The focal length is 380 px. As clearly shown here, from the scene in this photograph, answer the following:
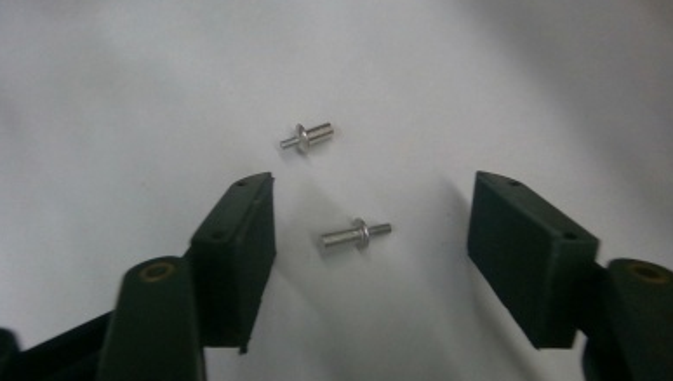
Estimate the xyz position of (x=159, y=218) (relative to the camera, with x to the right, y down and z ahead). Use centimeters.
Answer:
(-5.3, 0.8, 11.4)

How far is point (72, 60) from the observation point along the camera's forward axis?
130 millimetres

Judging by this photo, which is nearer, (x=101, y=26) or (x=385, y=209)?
(x=385, y=209)

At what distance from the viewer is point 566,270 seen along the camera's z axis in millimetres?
66

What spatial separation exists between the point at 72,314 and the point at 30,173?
0.048 metres

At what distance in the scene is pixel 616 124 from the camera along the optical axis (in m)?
0.116

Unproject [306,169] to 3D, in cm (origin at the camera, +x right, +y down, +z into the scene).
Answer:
(-0.9, -0.6, 11.6)

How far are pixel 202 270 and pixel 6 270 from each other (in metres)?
0.089

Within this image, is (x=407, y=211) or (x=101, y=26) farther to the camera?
(x=101, y=26)

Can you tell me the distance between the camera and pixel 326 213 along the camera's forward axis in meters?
0.112

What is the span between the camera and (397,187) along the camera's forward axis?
0.113m

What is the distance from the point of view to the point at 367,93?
12.2 cm

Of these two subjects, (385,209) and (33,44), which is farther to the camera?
(33,44)

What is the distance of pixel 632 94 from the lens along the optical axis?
11.8 centimetres

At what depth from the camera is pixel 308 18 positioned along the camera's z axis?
5.14 inches

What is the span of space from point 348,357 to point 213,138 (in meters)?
0.077

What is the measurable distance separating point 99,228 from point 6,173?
3.9cm

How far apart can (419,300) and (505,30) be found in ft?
0.307

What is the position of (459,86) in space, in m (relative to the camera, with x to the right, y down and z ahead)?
(0.040, -0.034, 0.121)

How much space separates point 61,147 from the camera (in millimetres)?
121

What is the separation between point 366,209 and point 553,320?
56 millimetres
